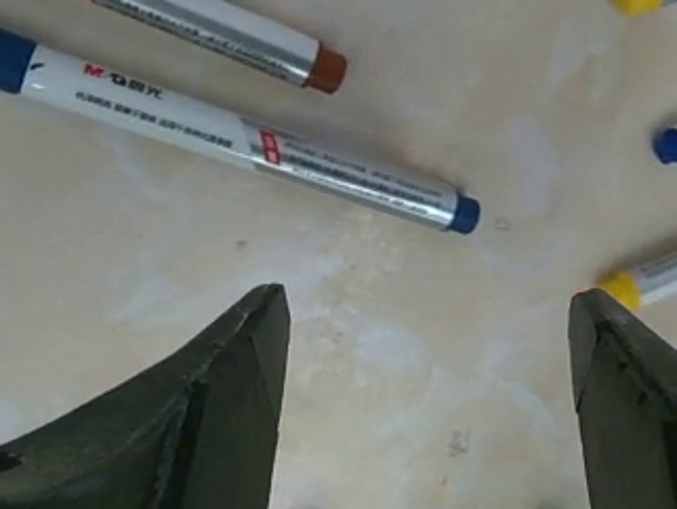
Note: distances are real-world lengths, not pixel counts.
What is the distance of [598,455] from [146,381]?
0.067 meters

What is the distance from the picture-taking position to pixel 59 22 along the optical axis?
16.4 centimetres

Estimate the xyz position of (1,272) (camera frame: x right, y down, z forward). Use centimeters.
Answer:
(-6.9, 0.3, 17.9)

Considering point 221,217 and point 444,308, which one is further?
point 444,308

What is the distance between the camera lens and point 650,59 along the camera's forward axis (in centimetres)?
19.6

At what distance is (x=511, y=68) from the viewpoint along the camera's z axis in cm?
18.8

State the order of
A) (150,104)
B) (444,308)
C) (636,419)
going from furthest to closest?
(444,308) → (150,104) → (636,419)

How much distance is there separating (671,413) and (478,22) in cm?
11.9

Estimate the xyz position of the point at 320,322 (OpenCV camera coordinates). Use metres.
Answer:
(-0.004, 0.016, 0.200)

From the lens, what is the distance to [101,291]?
18.5cm

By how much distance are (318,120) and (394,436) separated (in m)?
0.086

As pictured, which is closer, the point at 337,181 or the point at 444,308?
the point at 337,181

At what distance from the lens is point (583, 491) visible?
23.9 centimetres

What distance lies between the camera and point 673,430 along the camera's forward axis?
8.4 cm

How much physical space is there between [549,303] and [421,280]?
0.037 metres

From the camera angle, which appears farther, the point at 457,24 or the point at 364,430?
the point at 364,430

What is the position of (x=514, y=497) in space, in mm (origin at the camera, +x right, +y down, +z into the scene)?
(50, 69, 234)

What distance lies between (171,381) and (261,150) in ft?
0.256

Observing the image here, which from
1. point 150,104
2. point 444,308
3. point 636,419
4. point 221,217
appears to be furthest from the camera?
point 444,308

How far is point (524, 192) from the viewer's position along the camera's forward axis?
200mm

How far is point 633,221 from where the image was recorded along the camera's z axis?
0.211 m

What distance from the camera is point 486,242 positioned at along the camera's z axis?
0.666 feet

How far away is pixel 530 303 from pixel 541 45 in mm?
67
